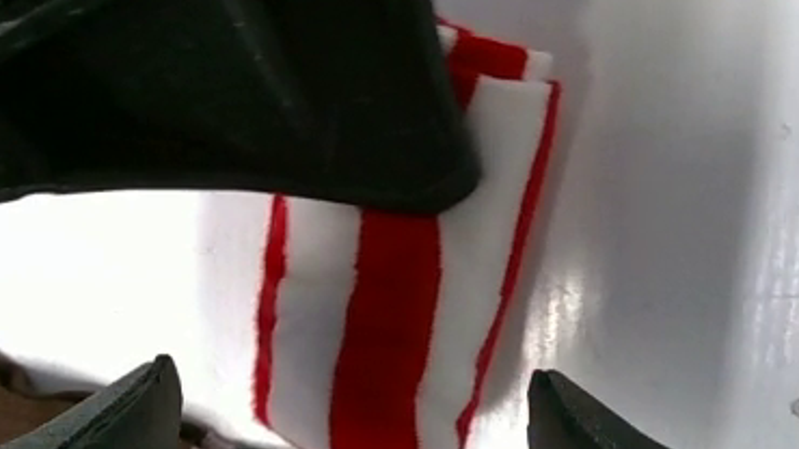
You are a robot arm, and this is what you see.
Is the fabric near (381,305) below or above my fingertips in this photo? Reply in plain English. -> The fabric near (381,305) appears above the fingertips in the photo.
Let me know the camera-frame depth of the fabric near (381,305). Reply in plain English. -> Its depth is about 15.8 cm.
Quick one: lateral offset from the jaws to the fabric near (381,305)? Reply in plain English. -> About 0.5 cm to the right, I think.
